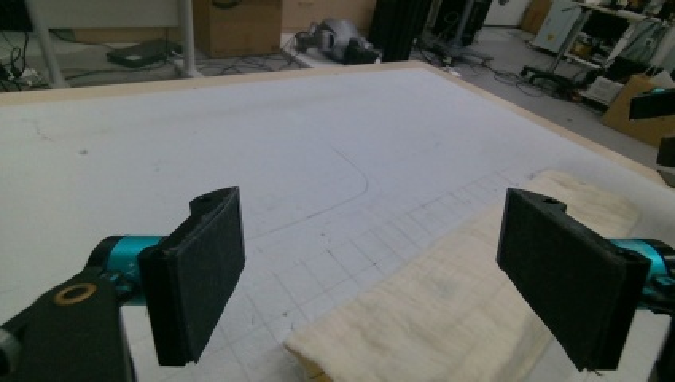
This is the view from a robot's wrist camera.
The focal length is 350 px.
Please determine how far apart the towel at (444, 311) and pixel (588, 128) are. A rough figure will do.
Answer: It comes to 295 cm.
